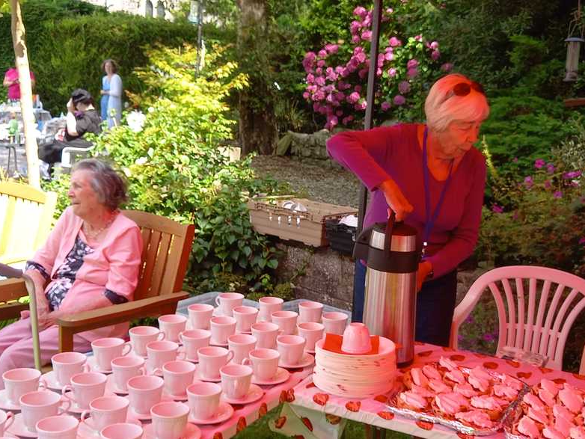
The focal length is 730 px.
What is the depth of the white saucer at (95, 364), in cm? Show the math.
Edge pixels: (86, 364), (111, 371)
Physical size: about 6.9 cm
Size in the image = sqrt((111 - 86)^2 + (371 - 364)^2) = 26 px
Depth = focal length * physical size / size in the image = 730 * 6.9 / 26 = 193.7 cm
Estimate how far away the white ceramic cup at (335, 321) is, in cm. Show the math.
Edge pixels: (322, 321), (348, 321)
Physical size: about 7.9 cm
Size in the image = 348 - 322 = 26 px
Depth = focal length * physical size / size in the image = 730 * 7.9 / 26 = 221.8 cm
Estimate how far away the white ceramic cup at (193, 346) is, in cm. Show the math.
Edge pixels: (195, 329), (195, 362)
Physical size: about 8.8 cm
Size in the image = 362 - 329 = 33 px
Depth = focal length * physical size / size in the image = 730 * 8.8 / 33 = 194.7 cm
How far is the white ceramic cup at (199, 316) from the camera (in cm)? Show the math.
Edge pixels: (187, 310), (214, 310)
Physical size: about 7.9 cm
Size in the image = 214 - 187 = 27 px
Depth = focal length * physical size / size in the image = 730 * 7.9 / 27 = 213.6 cm
